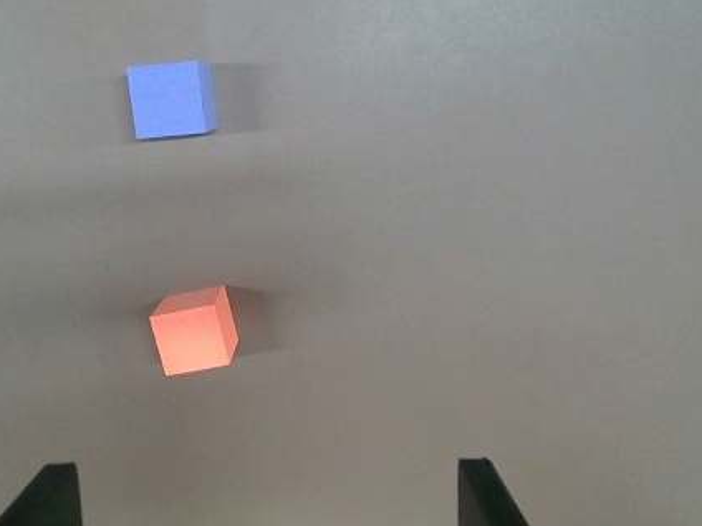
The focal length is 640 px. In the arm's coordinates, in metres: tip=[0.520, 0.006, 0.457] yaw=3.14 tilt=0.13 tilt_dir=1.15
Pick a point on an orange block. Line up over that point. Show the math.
Orange block: at (192, 325)
Where the gripper would land: (320, 189)
Offset right in the image ≈ -0.116 m
Offset up in the image ≈ -0.115 m
Image right, in the arm's axes = (cos(yaw), sin(yaw)) = (cos(3.14), sin(3.14)) = (-1.000, 0.002)
Image up, in the arm's axes = (-sin(yaw), cos(yaw)) = (-0.002, -1.000)
Move = offset right * image right + offset up * image up = -0.116 * (-1.000, 0.002) + (-0.115) * (-0.002, -1.000) = (0.116, 0.115) m
New position = tip + move = (0.520, 0.006) + (0.116, 0.115) = (0.636, 0.121) m
Distance to move = sqrt(0.116^2 + 0.115^2) = 0.163 m
Lined up before the move (within 0.02 m)? 0.163 >= 0.02, so no
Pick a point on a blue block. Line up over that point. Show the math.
Blue block: at (173, 103)
Where the gripper would land: (320, 189)
Offset right in the image ≈ -0.119 m
Offset up in the image ≈ 0.084 m
Image right, in the arm's axes = (cos(yaw), sin(yaw)) = (cos(3.14), sin(3.14)) = (-1.000, 0.002)
Image up, in the arm's axes = (-sin(yaw), cos(yaw)) = (-0.002, -1.000)
Move = offset right * image right + offset up * image up = -0.119 * (-1.000, 0.002) + 0.084 * (-0.002, -1.000) = (0.119, -0.084) m
New position = tip + move = (0.520, 0.006) + (0.119, -0.084) = (0.639, -0.078) m
Distance to move = sqrt(0.119^2 + (-0.084)^2) = 0.146 m
Lined up before the move (within 0.02 m)? 0.146 >= 0.02, so no
